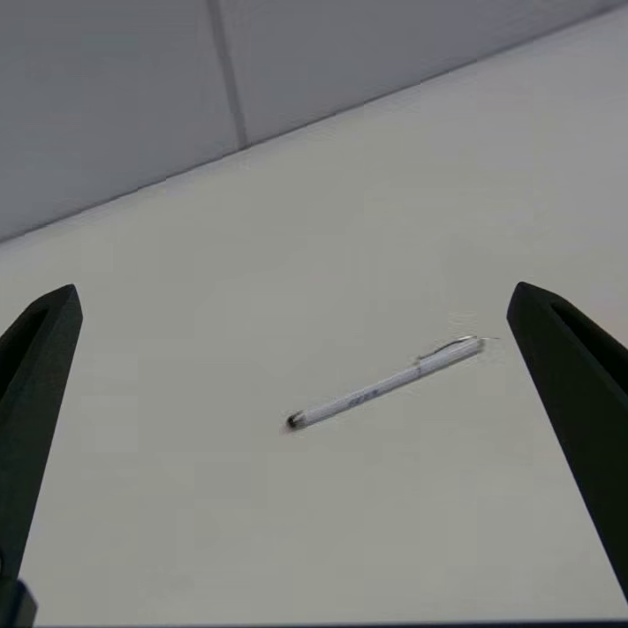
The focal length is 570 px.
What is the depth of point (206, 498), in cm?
35.4
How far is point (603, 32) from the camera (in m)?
0.570
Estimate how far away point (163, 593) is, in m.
0.324
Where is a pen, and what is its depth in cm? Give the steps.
Position in the image: (383, 384)
Opposite edges: (286, 424), (487, 338)
Size in pixels = √((487 − 286)² + (424 − 338)²) = 219 px
Physical size ≈ 14.6 cm
Depth = focal length × physical size / size in pixels = 570 × 14.6 / 219 = 38.0 cm
